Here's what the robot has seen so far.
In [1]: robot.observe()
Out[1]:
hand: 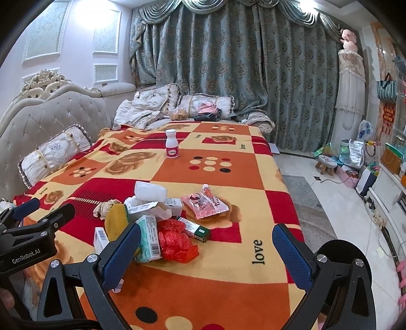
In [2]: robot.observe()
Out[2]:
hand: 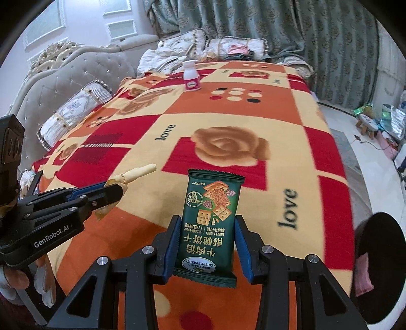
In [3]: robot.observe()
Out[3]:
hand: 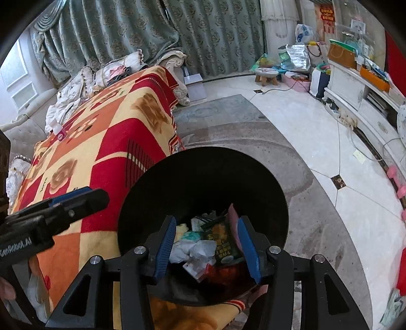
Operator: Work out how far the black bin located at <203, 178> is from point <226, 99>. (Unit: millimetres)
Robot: Roughly 1233 mm
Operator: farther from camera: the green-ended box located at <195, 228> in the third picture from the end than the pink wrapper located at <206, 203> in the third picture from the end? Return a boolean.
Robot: False
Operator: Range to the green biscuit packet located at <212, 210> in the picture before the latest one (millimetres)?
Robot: Roughly 112 mm
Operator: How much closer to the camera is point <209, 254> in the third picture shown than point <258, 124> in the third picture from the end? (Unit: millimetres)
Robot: 994 mm
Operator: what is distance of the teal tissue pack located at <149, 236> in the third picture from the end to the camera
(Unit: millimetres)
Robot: Roughly 224 mm
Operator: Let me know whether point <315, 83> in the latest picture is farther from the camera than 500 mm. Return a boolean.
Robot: True
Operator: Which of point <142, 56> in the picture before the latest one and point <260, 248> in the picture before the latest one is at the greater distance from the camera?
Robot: Point <142, 56> in the picture before the latest one
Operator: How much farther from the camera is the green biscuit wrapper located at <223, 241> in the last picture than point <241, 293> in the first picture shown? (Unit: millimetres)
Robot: 70 mm
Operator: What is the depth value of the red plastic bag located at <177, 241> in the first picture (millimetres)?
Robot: Roughly 234 mm
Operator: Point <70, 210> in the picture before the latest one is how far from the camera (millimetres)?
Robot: Roughly 79 mm
